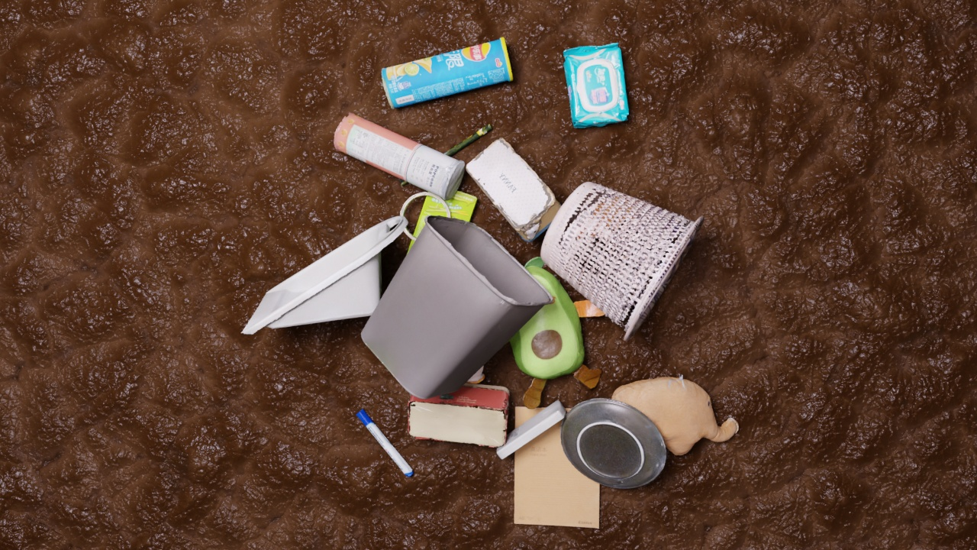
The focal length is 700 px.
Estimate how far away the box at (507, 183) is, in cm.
114.7
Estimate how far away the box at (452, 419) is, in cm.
118.7
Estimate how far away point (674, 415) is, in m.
1.136
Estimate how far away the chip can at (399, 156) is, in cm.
116.9
